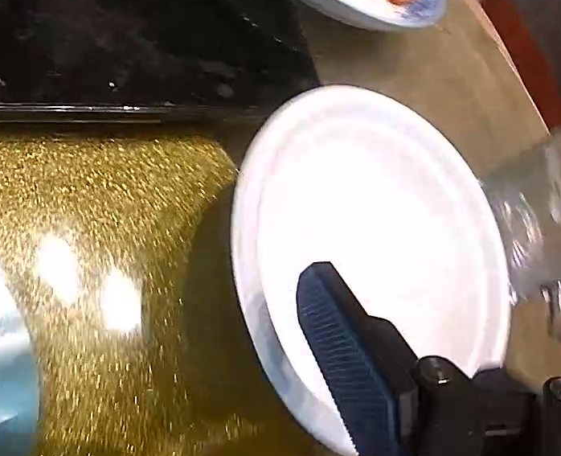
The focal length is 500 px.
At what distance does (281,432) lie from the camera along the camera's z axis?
0.192 m

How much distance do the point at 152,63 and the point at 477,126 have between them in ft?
0.920

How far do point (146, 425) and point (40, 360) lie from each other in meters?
0.044

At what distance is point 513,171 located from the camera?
0.248m

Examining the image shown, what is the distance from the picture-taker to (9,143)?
161mm

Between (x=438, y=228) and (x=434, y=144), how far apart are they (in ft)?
0.117

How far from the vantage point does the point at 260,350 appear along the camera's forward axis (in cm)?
13.3

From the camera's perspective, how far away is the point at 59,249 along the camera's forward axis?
16.2 centimetres

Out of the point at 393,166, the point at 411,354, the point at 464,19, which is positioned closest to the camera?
the point at 411,354

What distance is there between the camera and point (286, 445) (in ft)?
0.628

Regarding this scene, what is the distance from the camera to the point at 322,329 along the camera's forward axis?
0.354 feet

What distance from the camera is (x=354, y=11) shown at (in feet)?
0.806

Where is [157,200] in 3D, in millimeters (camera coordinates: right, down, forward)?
(-48, -10, 189)

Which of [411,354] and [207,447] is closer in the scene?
[411,354]

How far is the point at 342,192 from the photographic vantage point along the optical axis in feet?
0.644

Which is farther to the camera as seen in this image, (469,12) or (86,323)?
(469,12)

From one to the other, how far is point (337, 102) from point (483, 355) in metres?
0.118

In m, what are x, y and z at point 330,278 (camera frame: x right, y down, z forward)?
(0.011, 0.011, 0.110)

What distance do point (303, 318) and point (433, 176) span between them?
0.116 meters

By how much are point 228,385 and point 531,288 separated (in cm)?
18.1

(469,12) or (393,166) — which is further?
(469,12)

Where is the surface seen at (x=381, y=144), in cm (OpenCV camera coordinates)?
(4.2, -3.2, 19.9)

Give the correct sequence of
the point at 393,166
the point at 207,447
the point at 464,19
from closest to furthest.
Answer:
the point at 207,447, the point at 393,166, the point at 464,19
